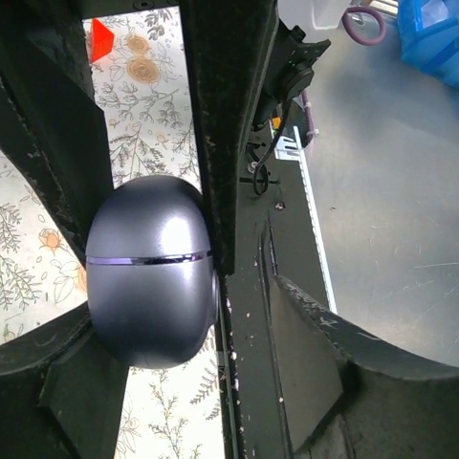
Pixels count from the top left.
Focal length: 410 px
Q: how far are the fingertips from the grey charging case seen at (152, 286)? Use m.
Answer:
The grey charging case seen at (152, 286) is 0.066 m away.
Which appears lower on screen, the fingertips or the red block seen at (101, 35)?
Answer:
The fingertips are lower in the image.
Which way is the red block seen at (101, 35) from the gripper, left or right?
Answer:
Hmm, left.
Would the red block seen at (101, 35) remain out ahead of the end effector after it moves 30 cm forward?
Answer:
yes
